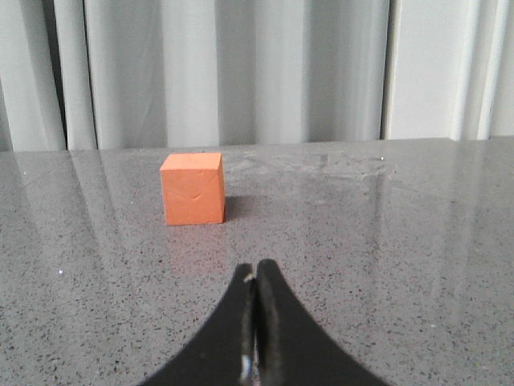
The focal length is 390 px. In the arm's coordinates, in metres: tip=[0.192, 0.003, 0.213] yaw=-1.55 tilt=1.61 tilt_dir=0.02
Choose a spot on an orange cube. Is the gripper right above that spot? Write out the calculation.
Orange cube: at (191, 177)
Spot straight below the gripper: below the image
Error right in the image ≈ -0.072 m
Error up in the image ≈ 0.283 m
Image right, in the arm's axes = (cos(yaw), sin(yaw)) = (cos(-1.55), sin(-1.55)) = (0.021, -1.000)
Image up, in the arm's axes = (-sin(yaw), cos(yaw)) = (1.000, 0.021)
Move = error right · image right + error up · image up = -0.072 · (0.021, -1.000) + 0.283 · (1.000, 0.021) = (0.281, 0.078) m
Goal = tip + move = (0.192, 0.003) + (0.281, 0.078) = (0.473, 0.081) m
Distance to move = √(0.281² + 0.078²) = 0.292 m
Lined up (within 0.02 m)? 0.292 ≥ 0.02, so no
